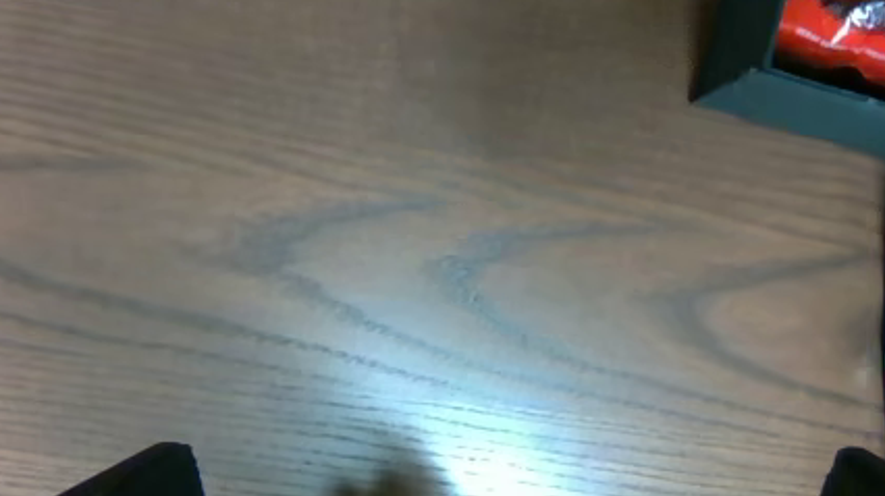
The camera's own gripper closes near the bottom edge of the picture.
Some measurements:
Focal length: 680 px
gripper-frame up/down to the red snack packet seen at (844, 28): up by 2.9 cm
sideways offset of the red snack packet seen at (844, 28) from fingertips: right by 14.4 cm
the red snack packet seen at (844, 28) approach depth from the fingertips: 22.5 cm
